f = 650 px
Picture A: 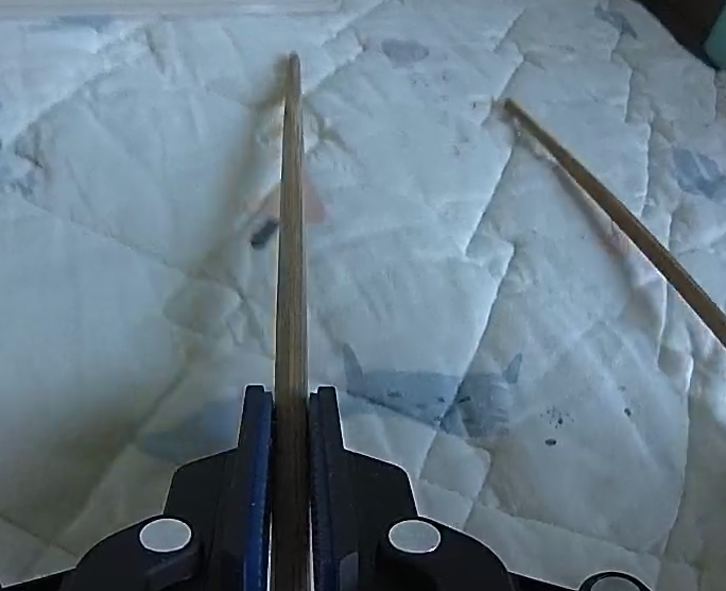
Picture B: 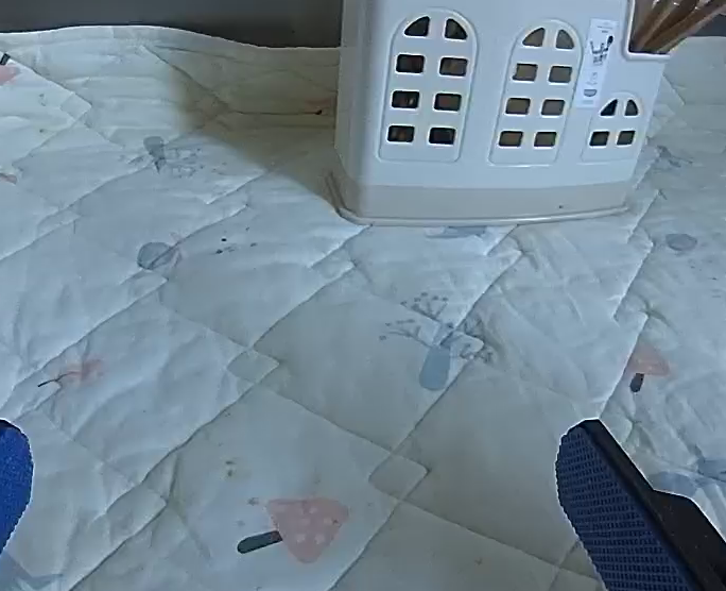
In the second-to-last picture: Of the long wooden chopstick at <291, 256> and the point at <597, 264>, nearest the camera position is the long wooden chopstick at <291, 256>.
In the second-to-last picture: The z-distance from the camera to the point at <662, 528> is 16.0 centimetres.
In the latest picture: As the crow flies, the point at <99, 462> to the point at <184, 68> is 29.1 centimetres.
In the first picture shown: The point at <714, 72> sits 39.1 centimetres from the camera.
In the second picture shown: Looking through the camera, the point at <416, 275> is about 32.4 centimetres away.
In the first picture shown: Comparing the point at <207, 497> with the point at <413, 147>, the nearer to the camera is the point at <207, 497>.
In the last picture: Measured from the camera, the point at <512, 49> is 30.9 centimetres away.
